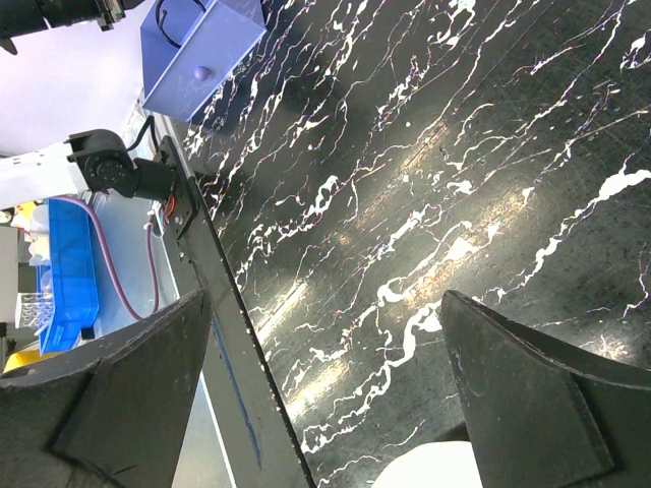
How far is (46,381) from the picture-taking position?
0.068 m

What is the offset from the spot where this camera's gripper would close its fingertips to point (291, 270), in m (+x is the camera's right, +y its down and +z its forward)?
(-0.040, 0.005, 0.288)

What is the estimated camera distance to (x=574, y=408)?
0.068 metres

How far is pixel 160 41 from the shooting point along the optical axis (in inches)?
26.47

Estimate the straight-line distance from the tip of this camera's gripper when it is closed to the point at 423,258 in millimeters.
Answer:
192

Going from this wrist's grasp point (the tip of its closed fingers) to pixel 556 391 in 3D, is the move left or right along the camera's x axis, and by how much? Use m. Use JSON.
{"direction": "right", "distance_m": 0.044}

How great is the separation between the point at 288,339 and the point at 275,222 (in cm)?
13.5

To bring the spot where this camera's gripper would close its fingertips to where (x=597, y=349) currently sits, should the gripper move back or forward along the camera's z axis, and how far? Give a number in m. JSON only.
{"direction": "forward", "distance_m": 0.086}

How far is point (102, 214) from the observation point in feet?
3.062

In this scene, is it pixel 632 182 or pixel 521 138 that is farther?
pixel 521 138

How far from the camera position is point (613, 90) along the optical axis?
24.3 centimetres

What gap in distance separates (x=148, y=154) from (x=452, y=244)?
655 mm

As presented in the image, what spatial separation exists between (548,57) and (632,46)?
4.7 centimetres

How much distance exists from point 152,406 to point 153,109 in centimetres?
62.1

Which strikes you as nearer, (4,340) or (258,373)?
(258,373)

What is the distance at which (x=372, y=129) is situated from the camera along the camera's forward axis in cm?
37.6

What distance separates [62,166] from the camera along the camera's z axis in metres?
0.527

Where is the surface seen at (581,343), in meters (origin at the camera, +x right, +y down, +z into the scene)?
(0.154, 0.058, 0.242)

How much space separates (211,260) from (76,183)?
214 millimetres

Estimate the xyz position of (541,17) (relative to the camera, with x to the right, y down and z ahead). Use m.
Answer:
(0.149, -0.163, 0.277)

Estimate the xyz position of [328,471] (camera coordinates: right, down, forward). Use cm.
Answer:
(-0.1, 21.0, 37.3)

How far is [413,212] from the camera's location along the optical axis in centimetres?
33.6

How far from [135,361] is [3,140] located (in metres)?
0.963

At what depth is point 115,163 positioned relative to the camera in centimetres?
55.6

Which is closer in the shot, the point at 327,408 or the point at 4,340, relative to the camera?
the point at 327,408

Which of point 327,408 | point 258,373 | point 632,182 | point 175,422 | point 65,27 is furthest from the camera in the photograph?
point 65,27

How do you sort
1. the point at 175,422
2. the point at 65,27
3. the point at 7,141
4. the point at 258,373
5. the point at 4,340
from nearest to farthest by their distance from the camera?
the point at 175,422 < the point at 258,373 < the point at 65,27 < the point at 7,141 < the point at 4,340
